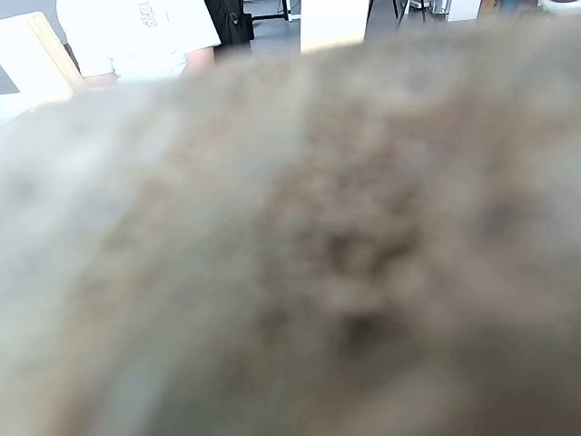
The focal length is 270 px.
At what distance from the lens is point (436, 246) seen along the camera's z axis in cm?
4.4

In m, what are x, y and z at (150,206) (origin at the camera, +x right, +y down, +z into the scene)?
(-0.033, -0.007, 0.061)

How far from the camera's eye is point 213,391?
0.137 feet

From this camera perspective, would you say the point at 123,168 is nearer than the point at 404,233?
No

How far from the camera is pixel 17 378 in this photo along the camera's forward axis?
48mm

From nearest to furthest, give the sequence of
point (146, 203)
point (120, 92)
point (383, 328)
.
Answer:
point (383, 328) < point (146, 203) < point (120, 92)

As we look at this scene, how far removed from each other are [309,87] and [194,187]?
0.036 m

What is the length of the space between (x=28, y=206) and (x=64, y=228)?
0.016m

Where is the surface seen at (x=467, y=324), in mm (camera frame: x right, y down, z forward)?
(25, 13, 41)

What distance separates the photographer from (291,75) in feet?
0.227

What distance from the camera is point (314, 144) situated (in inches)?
2.32

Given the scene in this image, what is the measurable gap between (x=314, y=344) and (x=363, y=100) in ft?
0.172

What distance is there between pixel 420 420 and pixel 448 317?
2.7 cm

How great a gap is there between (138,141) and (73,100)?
0.038 metres

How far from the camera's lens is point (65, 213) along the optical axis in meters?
0.065

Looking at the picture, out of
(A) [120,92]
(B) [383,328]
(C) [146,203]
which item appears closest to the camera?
(B) [383,328]

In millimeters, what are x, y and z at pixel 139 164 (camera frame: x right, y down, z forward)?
(-40, -18, 68)

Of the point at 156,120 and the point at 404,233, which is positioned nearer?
the point at 404,233

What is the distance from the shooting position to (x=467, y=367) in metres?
0.052

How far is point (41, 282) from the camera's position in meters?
0.057

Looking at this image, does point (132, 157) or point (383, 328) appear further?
point (132, 157)

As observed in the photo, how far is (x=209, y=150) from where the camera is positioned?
0.214 feet
